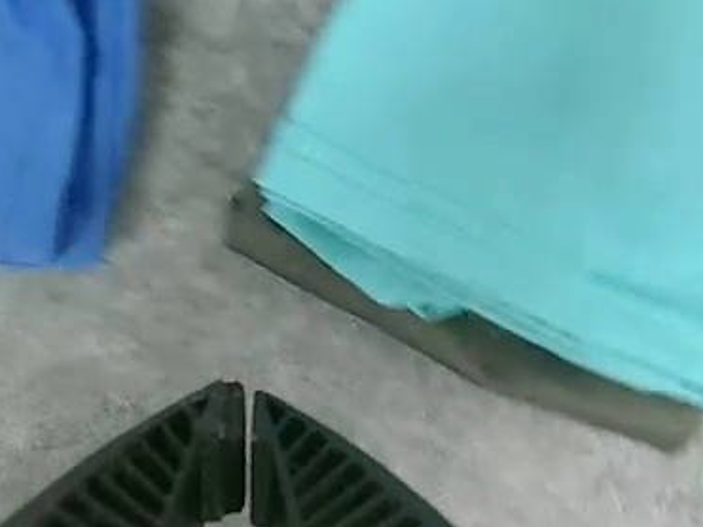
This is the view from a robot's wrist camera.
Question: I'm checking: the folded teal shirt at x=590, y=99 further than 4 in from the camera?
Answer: Yes.

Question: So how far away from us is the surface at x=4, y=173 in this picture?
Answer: It's roughly 22.4 cm from the lens.

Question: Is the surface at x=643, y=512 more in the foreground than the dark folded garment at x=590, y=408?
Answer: No.

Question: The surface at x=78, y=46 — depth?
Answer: The depth is 22.4 cm.

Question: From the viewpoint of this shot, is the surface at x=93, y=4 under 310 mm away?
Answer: Yes.

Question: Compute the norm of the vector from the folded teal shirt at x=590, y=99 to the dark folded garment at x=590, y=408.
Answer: approx 9.3 cm

